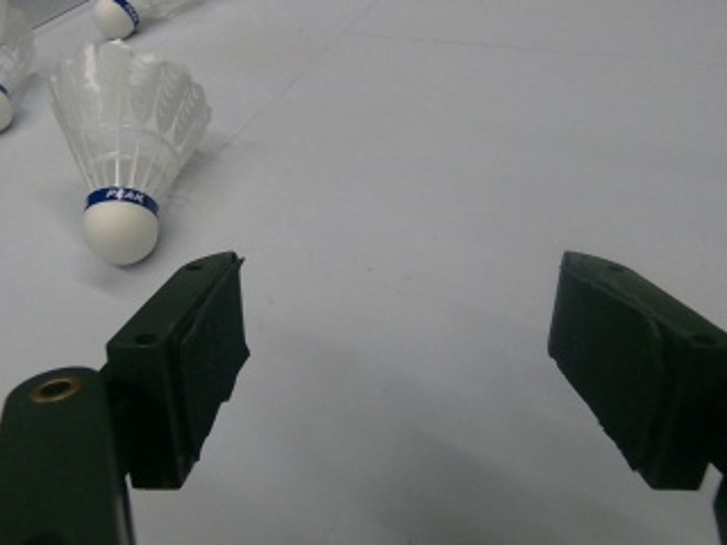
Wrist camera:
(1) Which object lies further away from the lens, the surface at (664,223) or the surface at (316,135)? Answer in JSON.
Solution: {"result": "surface at (316,135)"}
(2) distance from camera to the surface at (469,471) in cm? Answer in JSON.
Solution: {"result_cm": 12.3}
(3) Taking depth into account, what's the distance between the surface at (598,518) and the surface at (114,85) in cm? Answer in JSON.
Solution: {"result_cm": 20.5}
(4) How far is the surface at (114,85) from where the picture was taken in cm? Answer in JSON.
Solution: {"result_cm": 18.2}
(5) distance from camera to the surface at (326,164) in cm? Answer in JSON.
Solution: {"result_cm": 21.5}
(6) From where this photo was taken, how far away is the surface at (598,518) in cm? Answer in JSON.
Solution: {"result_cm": 11.2}
